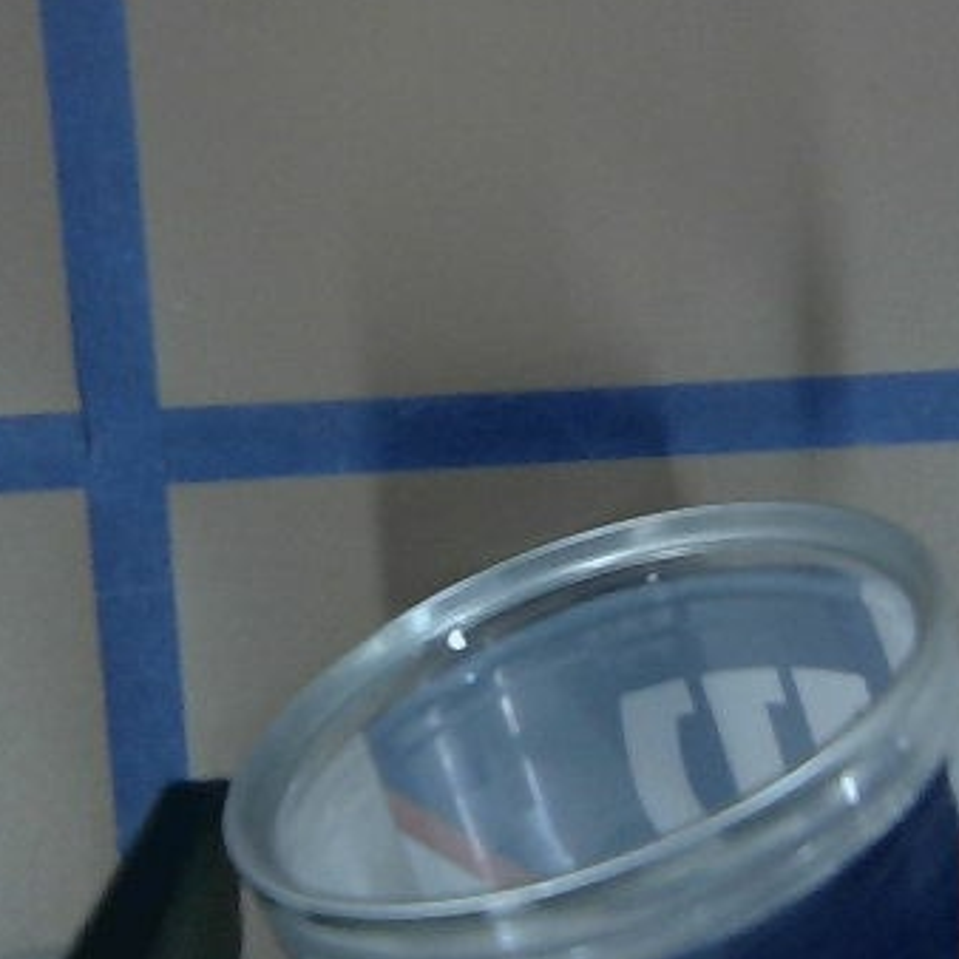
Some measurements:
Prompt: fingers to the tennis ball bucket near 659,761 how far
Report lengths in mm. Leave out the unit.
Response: 6

